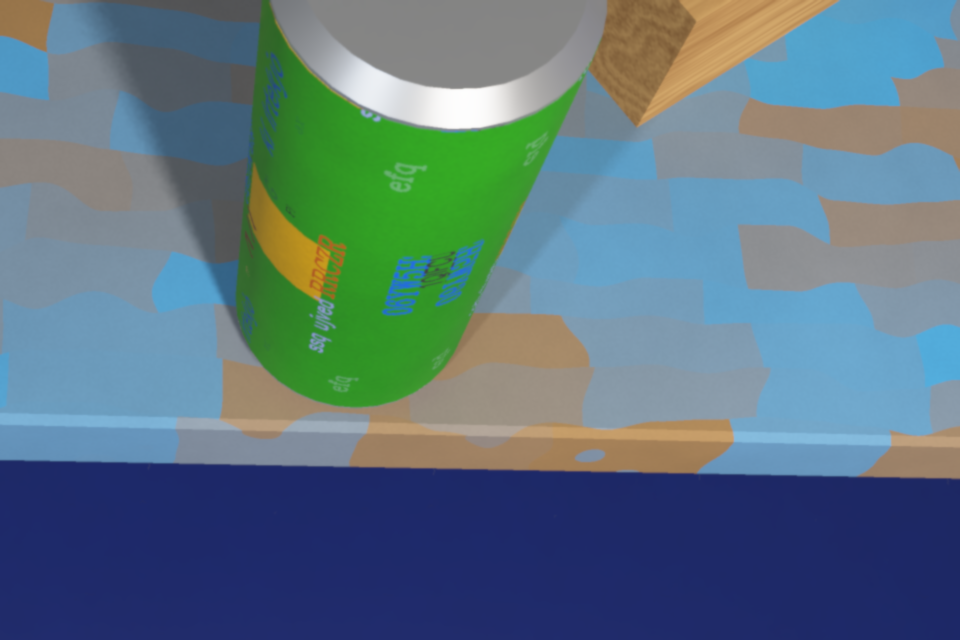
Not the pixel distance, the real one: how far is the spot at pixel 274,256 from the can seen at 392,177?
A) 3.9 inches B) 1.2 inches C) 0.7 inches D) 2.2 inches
D
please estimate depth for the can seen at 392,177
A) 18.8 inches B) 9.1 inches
B
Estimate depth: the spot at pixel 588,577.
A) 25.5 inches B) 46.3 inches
B
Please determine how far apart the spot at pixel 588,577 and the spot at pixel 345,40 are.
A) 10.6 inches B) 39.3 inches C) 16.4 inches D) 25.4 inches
B
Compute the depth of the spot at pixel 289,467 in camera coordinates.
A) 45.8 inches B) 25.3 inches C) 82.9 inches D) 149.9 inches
A
